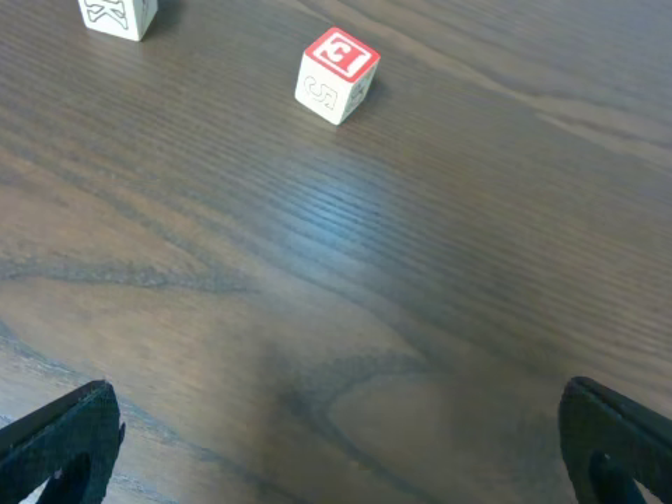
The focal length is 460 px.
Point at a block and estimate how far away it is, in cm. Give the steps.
Position in the image: (340, 62)
Endpoints: (311, 110), (357, 39)
Size in pixels = sqrt((357 - 311)^2 + (110 - 39)^2) = 85 px
Physical size: about 4.1 cm
Depth = focal length * physical size / size in pixels = 460 * 4.1 / 85 = 22.2 cm
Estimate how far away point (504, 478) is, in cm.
18.2
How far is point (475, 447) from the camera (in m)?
0.185
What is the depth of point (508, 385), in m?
0.200
